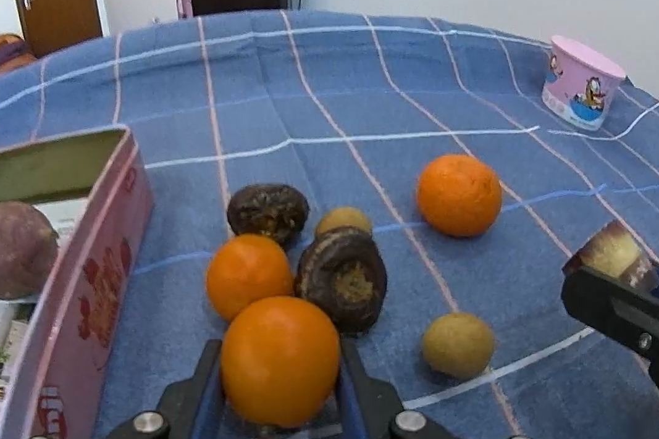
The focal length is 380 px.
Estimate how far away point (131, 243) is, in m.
0.174
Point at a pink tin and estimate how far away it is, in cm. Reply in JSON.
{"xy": [583, 104], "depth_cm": 29.0}
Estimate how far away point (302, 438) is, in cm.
11.6
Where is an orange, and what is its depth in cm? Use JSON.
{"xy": [281, 344], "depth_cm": 9.9}
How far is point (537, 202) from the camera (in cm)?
20.2
